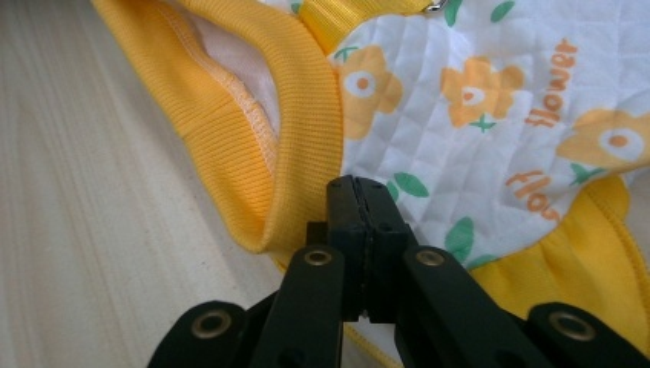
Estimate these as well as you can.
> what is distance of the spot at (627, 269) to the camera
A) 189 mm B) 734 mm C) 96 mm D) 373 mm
C
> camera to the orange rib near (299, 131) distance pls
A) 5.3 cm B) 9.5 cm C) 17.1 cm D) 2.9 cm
B
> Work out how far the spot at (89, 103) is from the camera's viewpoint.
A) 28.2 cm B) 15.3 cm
B
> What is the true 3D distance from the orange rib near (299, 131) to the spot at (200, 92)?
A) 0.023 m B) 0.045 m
B
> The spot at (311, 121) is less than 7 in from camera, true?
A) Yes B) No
A
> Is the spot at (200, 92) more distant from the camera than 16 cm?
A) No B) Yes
A
